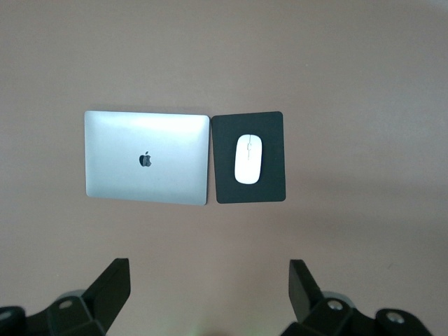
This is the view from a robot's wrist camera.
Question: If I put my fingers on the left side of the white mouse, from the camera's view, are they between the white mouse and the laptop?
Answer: yes

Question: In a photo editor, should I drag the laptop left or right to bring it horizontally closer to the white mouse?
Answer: right

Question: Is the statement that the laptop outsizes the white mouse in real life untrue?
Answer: no

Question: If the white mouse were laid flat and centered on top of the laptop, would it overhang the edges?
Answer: no

